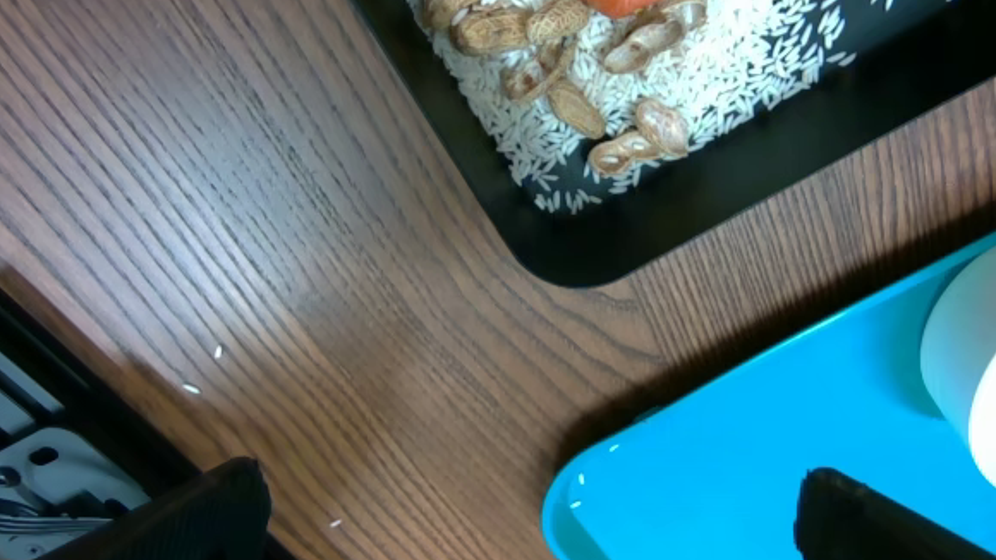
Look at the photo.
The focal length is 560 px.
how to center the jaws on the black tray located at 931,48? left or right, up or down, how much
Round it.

Just 0.13 m right and 0.06 m up.

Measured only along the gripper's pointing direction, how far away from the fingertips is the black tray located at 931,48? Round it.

0.12 m along the approach axis.

